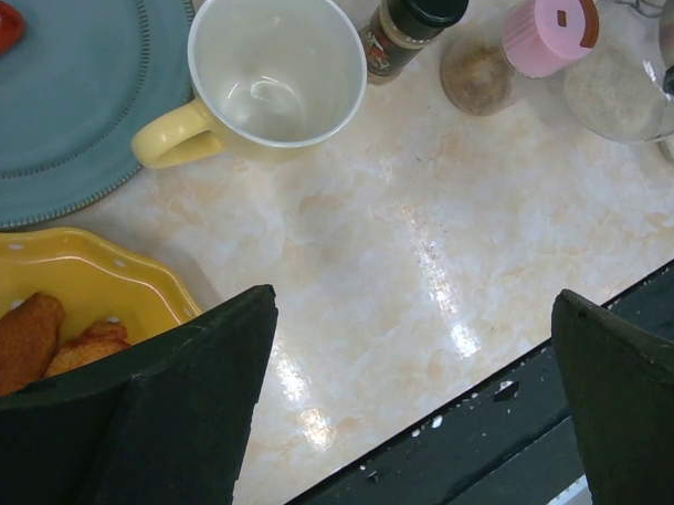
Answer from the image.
If tape were laid horizontally from the left edge of the picture, which would it reach using less tape, the black-cap spice bottle @ 413,13 or the yellow mug @ 274,69?
Answer: the yellow mug
To stop the black-cap spice bottle @ 413,13 from being pushed sideways into the yellow mug @ 274,69, which side of the black-cap spice bottle @ 413,13 should a stopper go on, right or left, as the camera sees it?
Answer: left
Of two statements, 'the teal plate @ 32,118 is left of the centre' and 'the teal plate @ 32,118 is right of the centre', which is true, the second or the first?
Answer: the first
